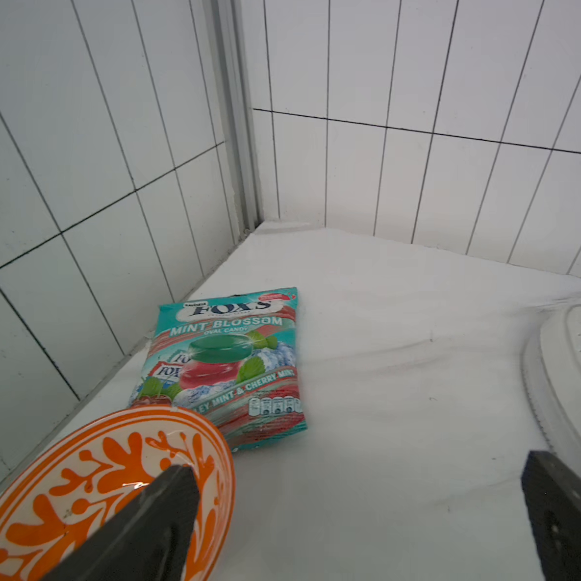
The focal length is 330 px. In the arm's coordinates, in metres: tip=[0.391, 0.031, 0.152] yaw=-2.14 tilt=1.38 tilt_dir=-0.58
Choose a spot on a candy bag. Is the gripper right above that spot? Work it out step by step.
Candy bag: at (225, 359)
Going straight down, the gripper lands: below the image
Offset right in the image ≈ -0.081 m
Offset up in the image ≈ 0.126 m
Image right, in the arm's axes = (cos(yaw), sin(yaw)) = (cos(-2.14), sin(-2.14)) = (-0.539, -0.842)
Image up, in the arm's axes = (-sin(yaw), cos(yaw)) = (0.842, -0.539)
Move = offset right · image right + offset up · image up = -0.081 · (-0.539, -0.842) + 0.126 · (0.842, -0.539) = (0.150, 0.000) m
Target = tip + move = (0.391, 0.031) + (0.150, 0.000) = (0.541, 0.031) m
Distance to move = √(0.150² + 0.000²) = 0.150 m
Lined up (within 0.02 m)? 0.150 ≥ 0.02, so no
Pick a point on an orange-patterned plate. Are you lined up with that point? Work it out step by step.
Orange-patterned plate: at (98, 480)
Going straight down, the gripper lands: below the image
Offset right in the image ≈ -0.129 m
Offset up in the image ≈ 0.040 m
Image right, in the arm's axes = (cos(yaw), sin(yaw)) = (cos(-2.14), sin(-2.14)) = (-0.539, -0.842)
Image up, in the arm's axes = (-sin(yaw), cos(yaw)) = (0.842, -0.539)
Move = offset right · image right + offset up · image up = -0.129 · (-0.539, -0.842) + 0.040 · (0.842, -0.539) = (0.103, 0.087) m
Target = tip + move = (0.391, 0.031) + (0.103, 0.087) = (0.494, 0.118) m
Distance to move = √(0.103² + 0.087²) = 0.135 m
Lined up (within 0.02 m)? 0.135 ≥ 0.02, so no
